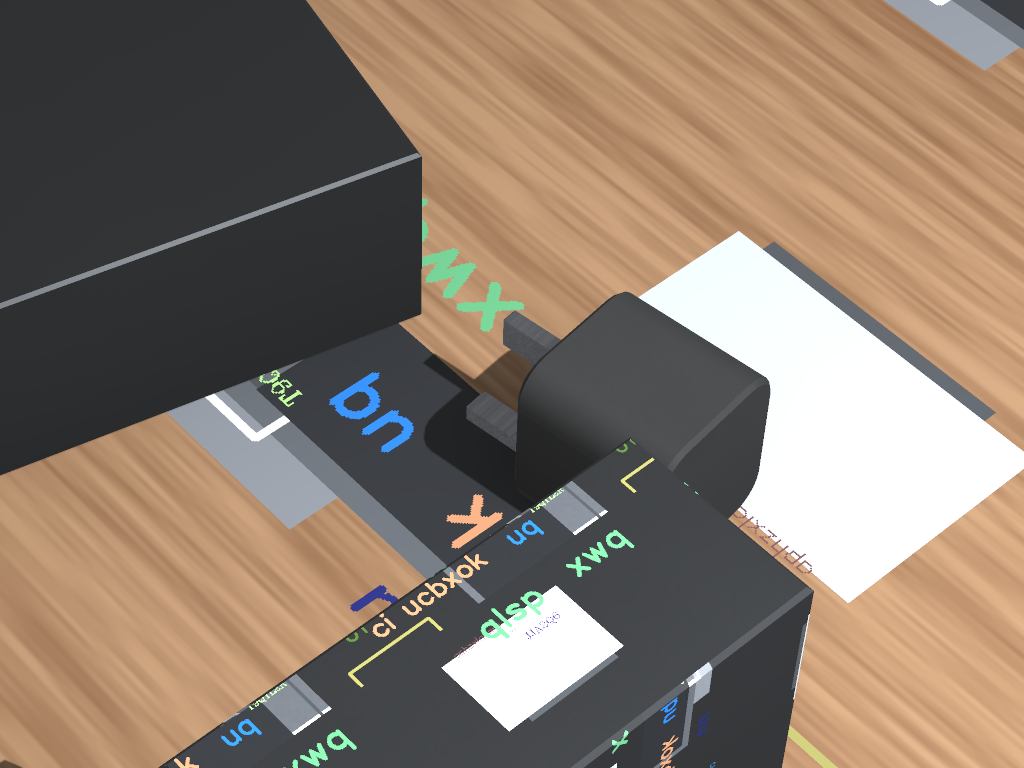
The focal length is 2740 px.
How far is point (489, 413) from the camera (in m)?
0.61
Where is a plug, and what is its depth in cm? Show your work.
Location: (626, 397)
Edge pixels: (520, 391), (767, 412)
Size in the image = sqrt((767 - 520)**2 + (412 - 391)**2) = 248 px
Real size ~ 5.4 cm
Distance from the camera = focal length * real size / size in the image = 2740 * 5.4 / 248 = 59.7 cm
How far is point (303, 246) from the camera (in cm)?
61.2
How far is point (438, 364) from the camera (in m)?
0.64
